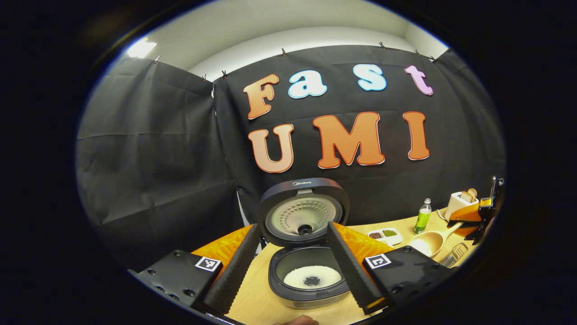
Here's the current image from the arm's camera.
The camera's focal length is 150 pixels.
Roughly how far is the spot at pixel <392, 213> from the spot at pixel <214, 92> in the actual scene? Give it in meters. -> Approximately 1.641 m
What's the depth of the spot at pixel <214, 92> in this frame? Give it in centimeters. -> Approximately 100.3 cm
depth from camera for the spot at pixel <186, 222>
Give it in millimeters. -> Approximately 568 mm
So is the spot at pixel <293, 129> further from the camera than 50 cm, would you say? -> Yes
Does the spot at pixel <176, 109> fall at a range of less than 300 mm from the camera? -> No
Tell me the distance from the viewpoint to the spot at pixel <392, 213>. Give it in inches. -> Approximately 22.9 in
